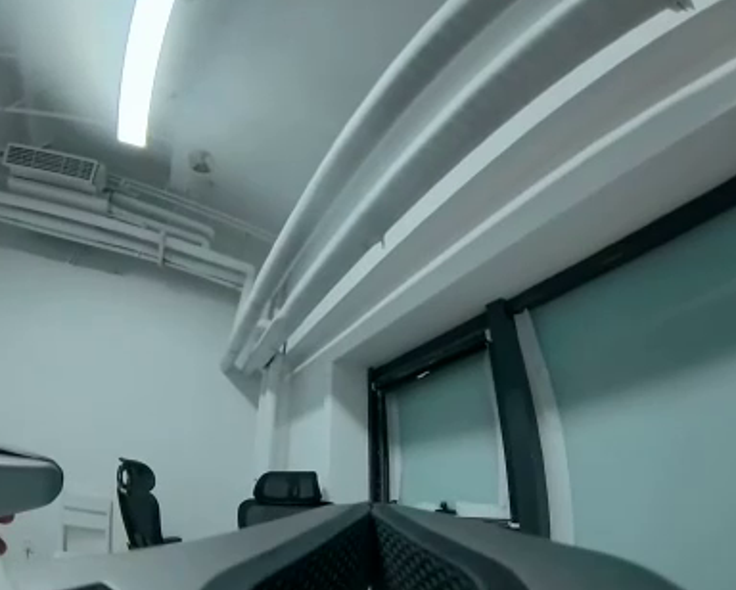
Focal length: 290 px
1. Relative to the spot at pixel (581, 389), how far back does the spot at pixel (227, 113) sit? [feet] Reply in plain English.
Relative to the spot at pixel (581, 389), the spot at pixel (227, 113) is further back by 3.3 ft.
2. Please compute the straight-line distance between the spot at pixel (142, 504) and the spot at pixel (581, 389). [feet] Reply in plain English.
The spot at pixel (581, 389) lies at a distance from the spot at pixel (142, 504) of about 6.6 ft.
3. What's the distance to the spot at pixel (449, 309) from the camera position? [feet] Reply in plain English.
The spot at pixel (449, 309) is at a depth of 4.0 ft.
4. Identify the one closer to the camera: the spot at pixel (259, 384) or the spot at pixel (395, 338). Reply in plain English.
Of the spot at pixel (259, 384) and the spot at pixel (395, 338), the shallower in depth is the spot at pixel (395, 338).
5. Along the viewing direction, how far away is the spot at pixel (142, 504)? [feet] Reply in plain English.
From the lens, the spot at pixel (142, 504) is about 3.2 ft away.
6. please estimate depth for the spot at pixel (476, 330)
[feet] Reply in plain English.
Seen from the camera, the spot at pixel (476, 330) lies at a depth of 4.0 ft.
